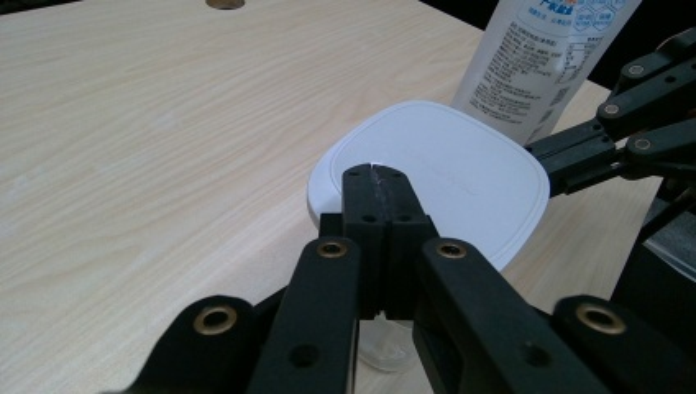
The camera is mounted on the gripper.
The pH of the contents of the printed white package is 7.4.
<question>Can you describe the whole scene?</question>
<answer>A black gripper reaches over a light wood-grain table towards an item with a pale, rounded-square lid. Behind the lid is a white package with blue graphics and printed text. Another black jointed mechanism reaches in from the right.</answer>
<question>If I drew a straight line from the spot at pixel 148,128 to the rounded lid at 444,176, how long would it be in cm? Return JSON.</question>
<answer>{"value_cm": 26.8}</answer>
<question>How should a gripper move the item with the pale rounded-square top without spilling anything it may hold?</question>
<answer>Grip it firmly but gently by its sides and keep it level while lifting.</answer>
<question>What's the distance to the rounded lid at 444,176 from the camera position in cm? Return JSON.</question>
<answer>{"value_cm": 12.2}</answer>
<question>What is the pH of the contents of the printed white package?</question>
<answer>The pH of its contents is 7.4.</answer>
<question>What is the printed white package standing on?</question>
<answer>The light wooden table</answer>
